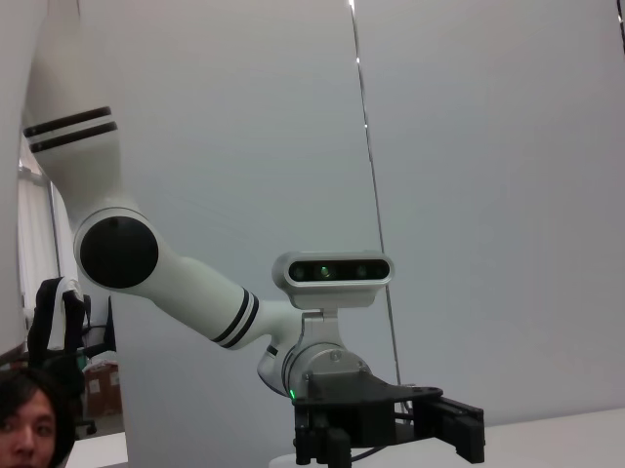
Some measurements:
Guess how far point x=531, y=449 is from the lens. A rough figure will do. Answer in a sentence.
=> The camera is 74 cm from point x=531, y=449.
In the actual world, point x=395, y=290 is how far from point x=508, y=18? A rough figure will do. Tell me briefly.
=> About 44 cm, straight-line.
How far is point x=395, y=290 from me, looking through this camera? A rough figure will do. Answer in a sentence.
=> The camera is 88 cm from point x=395, y=290.
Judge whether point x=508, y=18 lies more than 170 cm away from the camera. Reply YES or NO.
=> NO
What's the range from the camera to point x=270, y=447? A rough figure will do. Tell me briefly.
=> Maybe 85 cm.
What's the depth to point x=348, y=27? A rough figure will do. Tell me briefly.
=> 89 cm or so.
